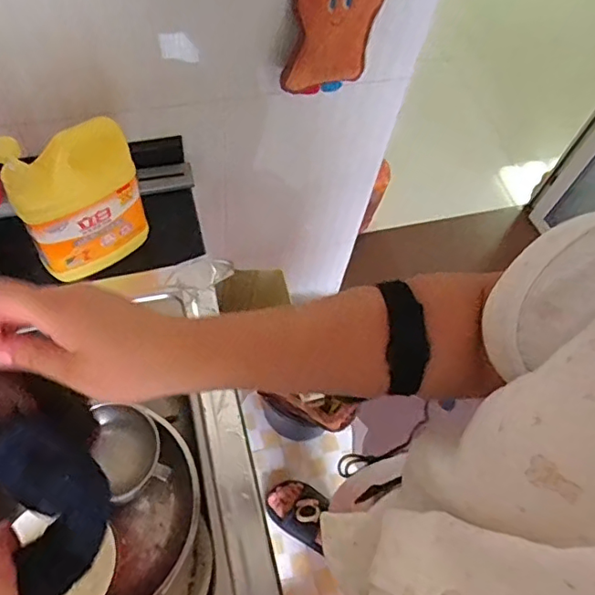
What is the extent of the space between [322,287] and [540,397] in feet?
3.749

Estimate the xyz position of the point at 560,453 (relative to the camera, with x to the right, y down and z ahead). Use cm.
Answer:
(10.9, 6.4, 23.6)

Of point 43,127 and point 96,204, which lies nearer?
point 96,204

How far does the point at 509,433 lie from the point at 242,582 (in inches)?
17.48

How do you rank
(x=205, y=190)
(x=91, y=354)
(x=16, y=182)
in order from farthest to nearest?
1. (x=205, y=190)
2. (x=16, y=182)
3. (x=91, y=354)

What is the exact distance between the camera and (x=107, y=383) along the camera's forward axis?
0.319m

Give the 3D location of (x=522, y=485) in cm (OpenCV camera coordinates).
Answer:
(9.9, 8.3, 25.3)

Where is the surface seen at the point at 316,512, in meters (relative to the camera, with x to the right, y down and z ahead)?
(0.041, 0.499, 1.290)

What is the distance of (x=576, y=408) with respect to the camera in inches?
9.22

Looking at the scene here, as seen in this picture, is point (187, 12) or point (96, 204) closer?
point (96, 204)

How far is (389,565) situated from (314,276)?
1072mm

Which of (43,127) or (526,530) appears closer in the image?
(526,530)

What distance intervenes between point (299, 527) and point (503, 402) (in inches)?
45.79

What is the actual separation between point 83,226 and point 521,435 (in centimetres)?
55.8

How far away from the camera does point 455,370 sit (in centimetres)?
39.2

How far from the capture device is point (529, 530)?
10.04 inches

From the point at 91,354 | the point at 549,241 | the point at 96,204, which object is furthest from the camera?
the point at 96,204

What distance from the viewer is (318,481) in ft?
4.650

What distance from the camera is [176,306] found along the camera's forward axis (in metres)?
0.731

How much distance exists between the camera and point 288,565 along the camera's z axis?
129.2 cm

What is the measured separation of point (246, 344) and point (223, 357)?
0.058 ft

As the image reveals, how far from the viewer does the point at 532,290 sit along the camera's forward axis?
0.327m

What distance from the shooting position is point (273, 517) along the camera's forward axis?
52.78 inches
